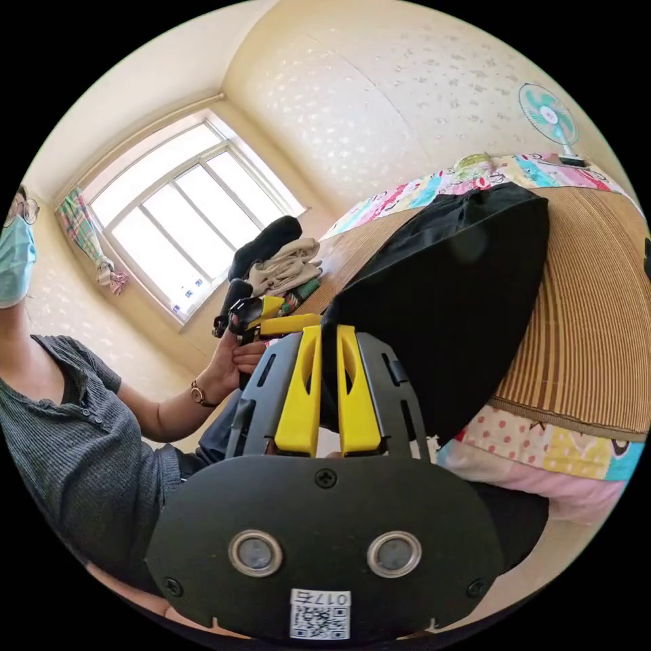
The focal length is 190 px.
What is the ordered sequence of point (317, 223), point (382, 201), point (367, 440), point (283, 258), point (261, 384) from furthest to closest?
point (317, 223) > point (382, 201) > point (283, 258) > point (261, 384) > point (367, 440)

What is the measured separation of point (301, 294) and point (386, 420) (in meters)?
0.67

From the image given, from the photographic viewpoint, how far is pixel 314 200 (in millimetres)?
1819

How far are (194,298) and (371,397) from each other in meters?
1.98

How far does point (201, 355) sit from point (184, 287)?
2.195 ft

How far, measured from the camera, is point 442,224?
1.548ft

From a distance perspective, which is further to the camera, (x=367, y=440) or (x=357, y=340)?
(x=357, y=340)

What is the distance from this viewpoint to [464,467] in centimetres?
14.9

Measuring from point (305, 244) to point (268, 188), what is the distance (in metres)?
1.66

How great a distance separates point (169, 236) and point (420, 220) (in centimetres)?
205.9

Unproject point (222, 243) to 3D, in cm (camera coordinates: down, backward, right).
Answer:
(-88.0, -159.4, -103.7)

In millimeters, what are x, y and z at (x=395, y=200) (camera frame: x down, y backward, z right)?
(-844, -1002, 436)

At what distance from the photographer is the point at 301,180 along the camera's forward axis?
1.71m

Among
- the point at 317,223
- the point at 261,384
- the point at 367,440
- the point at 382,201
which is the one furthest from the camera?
the point at 317,223

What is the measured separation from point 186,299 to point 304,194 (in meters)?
1.63

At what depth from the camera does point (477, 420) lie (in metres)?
0.16

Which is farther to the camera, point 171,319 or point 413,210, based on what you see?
point 171,319

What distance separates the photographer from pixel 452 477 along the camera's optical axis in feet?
0.14

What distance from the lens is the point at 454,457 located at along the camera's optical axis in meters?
0.16

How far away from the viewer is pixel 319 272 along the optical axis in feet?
2.43

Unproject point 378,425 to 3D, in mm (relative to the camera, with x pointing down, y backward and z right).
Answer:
(35, -65, 19)

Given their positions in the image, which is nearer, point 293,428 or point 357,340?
point 293,428

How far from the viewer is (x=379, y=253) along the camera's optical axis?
2.009ft
